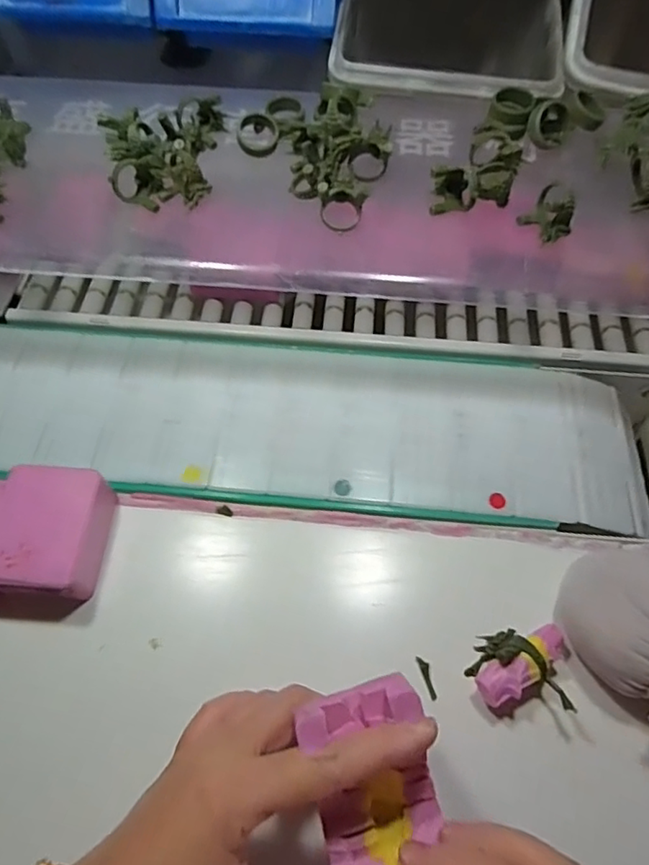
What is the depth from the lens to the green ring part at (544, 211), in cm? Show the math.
Edges: (559, 183), (519, 226)
Physical size parallel to the image plane ≈ 3.3 cm
Size in pixels = √((559 − 519)² + (226 − 183)²) = 59 px
Focal length ≈ 580 px
Distance = focal length × physical size ÷ size in pixels = 580 × 3.3 ÷ 59 = 32.4 cm
